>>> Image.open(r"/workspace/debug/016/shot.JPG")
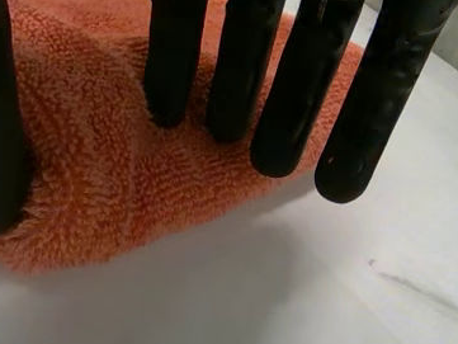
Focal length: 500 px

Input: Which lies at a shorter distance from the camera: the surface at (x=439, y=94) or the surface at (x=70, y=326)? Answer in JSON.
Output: {"value": "surface at (x=70, y=326)"}
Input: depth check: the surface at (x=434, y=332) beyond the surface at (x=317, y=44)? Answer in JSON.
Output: {"value": true}
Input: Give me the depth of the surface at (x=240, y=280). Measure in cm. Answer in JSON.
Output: {"value_cm": 14.9}
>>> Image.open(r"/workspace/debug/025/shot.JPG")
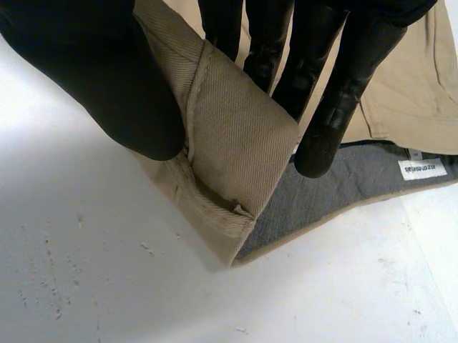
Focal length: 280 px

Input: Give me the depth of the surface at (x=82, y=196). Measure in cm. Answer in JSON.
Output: {"value_cm": 12.4}
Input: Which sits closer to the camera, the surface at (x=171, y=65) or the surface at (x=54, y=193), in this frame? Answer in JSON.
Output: {"value": "surface at (x=171, y=65)"}
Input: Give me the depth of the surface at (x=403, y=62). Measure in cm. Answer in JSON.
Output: {"value_cm": 29.5}
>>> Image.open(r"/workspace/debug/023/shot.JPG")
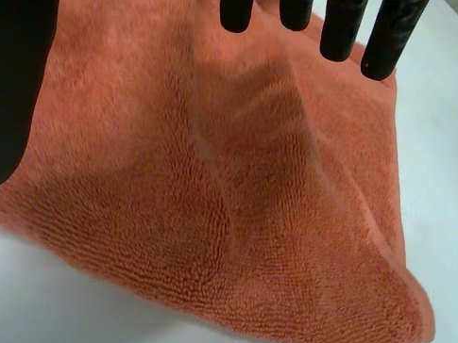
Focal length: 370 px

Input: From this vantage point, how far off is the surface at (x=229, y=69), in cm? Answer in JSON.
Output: {"value_cm": 25.6}
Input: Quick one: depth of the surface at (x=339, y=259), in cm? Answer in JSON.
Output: {"value_cm": 19.6}
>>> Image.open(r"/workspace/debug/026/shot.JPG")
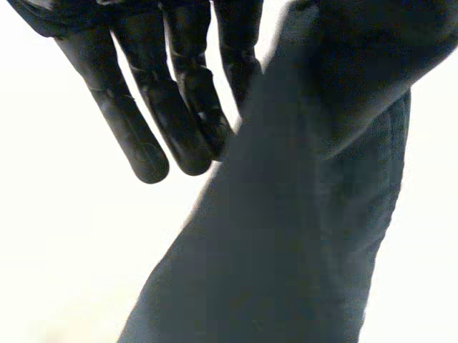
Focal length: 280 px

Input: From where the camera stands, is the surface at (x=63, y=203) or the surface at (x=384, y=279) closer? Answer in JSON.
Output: {"value": "surface at (x=384, y=279)"}
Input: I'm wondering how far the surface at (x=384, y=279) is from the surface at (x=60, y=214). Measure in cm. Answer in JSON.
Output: {"value_cm": 57.5}
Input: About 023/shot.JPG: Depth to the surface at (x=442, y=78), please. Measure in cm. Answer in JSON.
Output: {"value_cm": 44.0}
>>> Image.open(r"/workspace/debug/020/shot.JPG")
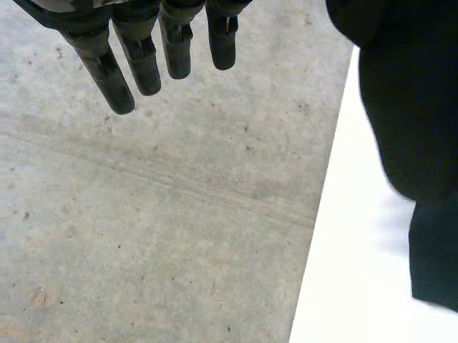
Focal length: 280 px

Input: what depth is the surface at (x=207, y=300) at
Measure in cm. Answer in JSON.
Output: {"value_cm": 46.5}
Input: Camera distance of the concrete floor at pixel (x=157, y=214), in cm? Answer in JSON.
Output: {"value_cm": 49.4}
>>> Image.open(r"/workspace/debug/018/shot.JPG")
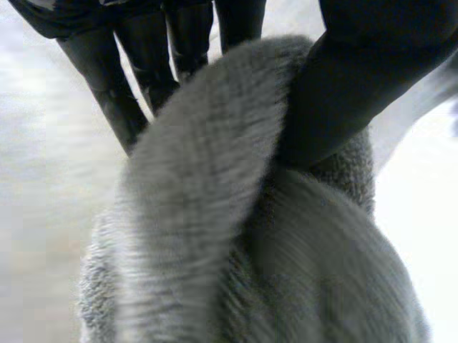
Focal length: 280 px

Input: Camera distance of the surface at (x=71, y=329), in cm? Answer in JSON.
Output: {"value_cm": 47.6}
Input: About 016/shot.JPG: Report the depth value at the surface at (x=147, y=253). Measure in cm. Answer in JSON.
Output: {"value_cm": 14.1}
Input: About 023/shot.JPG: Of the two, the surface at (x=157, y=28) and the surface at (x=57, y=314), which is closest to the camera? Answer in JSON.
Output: {"value": "surface at (x=57, y=314)"}
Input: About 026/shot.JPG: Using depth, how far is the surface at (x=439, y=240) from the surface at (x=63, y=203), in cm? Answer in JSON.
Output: {"value_cm": 64.9}
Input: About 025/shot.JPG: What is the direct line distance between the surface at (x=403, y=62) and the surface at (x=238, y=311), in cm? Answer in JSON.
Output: {"value_cm": 30.1}
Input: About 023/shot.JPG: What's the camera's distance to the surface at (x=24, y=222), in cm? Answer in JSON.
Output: {"value_cm": 15.6}
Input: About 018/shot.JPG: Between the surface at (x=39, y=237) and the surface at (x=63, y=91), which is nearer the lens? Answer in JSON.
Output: {"value": "surface at (x=39, y=237)"}
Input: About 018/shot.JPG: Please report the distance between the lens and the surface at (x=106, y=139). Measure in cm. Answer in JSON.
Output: {"value_cm": 57.9}
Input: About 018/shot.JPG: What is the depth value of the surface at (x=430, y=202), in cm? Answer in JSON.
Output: {"value_cm": 46.7}
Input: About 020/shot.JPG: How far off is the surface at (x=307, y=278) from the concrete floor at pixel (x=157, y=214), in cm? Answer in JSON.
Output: {"value_cm": 27.5}
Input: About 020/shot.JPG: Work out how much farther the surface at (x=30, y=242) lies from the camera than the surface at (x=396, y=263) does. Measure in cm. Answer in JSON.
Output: {"value_cm": 23.5}
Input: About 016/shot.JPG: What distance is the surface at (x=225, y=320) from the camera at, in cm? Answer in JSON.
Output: {"value_cm": 13.5}
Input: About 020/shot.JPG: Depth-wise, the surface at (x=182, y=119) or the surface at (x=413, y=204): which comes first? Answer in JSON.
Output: {"value": "surface at (x=413, y=204)"}
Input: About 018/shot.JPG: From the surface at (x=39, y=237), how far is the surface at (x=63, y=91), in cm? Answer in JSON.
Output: {"value_cm": 30.0}
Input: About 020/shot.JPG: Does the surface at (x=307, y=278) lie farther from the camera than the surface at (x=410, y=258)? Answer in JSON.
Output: {"value": true}
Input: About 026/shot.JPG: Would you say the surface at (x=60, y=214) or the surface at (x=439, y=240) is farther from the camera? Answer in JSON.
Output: {"value": "surface at (x=60, y=214)"}
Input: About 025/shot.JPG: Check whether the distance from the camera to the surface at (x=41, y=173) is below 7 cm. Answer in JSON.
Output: {"value": false}
